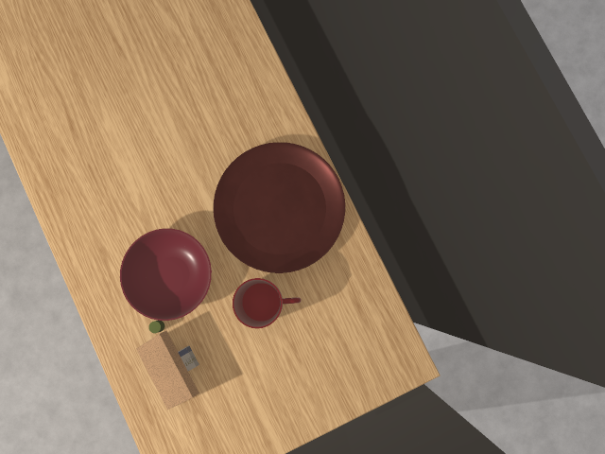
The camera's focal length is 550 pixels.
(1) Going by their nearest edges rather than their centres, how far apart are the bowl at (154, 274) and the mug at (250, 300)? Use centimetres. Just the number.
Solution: 5.3
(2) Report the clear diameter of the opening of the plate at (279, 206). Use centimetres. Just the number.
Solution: 25.7
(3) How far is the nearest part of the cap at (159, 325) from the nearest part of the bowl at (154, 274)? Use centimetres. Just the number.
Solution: 1.1
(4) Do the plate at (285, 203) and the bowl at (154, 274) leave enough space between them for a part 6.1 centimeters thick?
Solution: No
